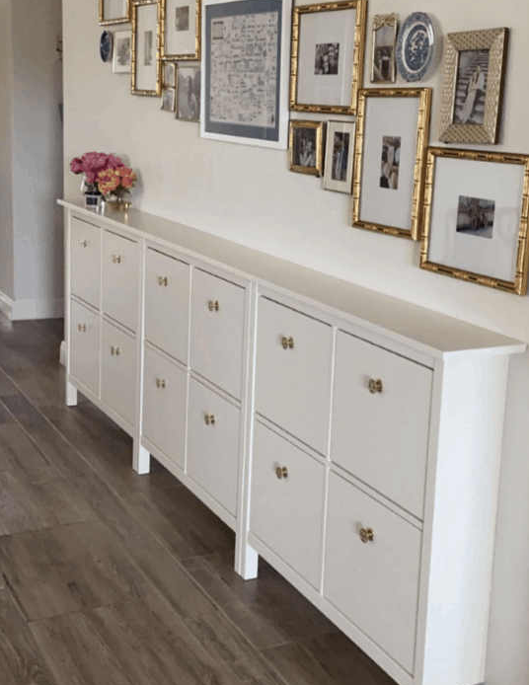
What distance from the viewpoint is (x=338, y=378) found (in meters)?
2.37

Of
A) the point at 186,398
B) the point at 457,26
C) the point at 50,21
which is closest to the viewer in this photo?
the point at 457,26

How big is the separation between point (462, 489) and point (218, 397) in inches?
43.5

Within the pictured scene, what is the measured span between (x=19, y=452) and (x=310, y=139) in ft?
5.99

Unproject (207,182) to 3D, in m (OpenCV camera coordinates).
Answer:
(-0.21, -0.59, 3.60)

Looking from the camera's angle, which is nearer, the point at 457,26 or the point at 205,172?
the point at 457,26

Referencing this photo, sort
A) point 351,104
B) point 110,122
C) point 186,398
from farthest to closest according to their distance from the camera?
point 110,122, point 186,398, point 351,104

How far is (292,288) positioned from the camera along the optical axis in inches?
102

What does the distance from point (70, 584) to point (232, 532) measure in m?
0.61

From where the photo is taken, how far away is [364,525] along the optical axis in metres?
2.29

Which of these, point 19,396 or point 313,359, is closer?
point 313,359

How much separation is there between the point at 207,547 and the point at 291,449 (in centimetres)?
69

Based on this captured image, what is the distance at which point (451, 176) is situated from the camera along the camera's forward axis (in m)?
2.30

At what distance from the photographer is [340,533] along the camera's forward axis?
2.39 metres

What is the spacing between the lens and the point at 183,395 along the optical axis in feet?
10.9

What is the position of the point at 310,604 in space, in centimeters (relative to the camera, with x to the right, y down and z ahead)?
(13, 75, 281)

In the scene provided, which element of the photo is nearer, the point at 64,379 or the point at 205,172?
the point at 205,172

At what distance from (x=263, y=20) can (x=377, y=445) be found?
153 centimetres

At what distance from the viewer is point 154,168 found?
4.05 metres

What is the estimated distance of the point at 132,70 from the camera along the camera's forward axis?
13.5ft

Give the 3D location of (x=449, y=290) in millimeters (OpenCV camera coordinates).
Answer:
(449, -126, 2378)

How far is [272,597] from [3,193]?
4180 mm

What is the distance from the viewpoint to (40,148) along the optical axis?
607 cm
